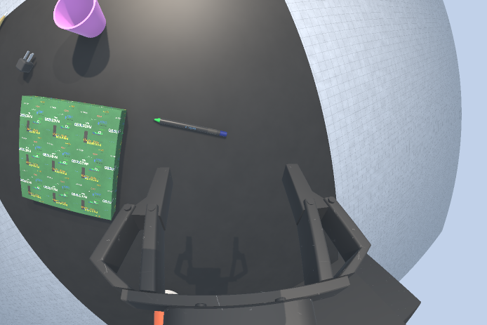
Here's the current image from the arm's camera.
required lateral move for pixel (209, 162):
left
depth of the box at (70, 154):
330 mm
the pen at (191, 126) forward offset from the gripper tips along the gripper's axis:
232 mm
measured fingertip distance to the plug at (25, 63):
443 mm
fingers to the cup at (78, 11) forward along the tool axis:
268 mm
